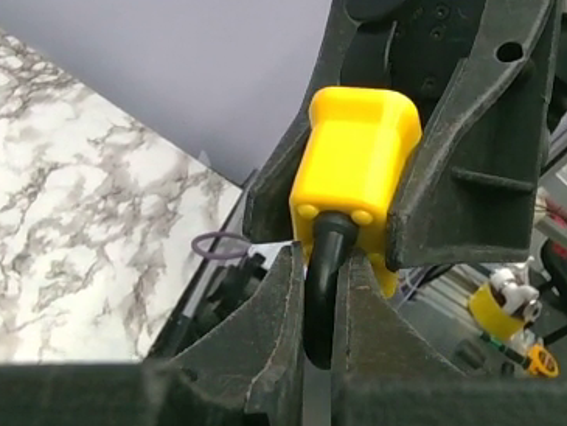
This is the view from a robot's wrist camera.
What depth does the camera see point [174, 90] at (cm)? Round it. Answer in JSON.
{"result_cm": 87}
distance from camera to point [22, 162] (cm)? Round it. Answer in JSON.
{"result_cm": 72}
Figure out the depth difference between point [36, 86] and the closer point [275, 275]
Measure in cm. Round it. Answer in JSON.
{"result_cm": 69}
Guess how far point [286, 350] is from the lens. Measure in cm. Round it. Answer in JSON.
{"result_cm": 9}
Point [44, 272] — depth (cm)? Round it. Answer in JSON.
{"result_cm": 65}
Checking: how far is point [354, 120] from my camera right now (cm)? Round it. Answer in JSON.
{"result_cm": 15}
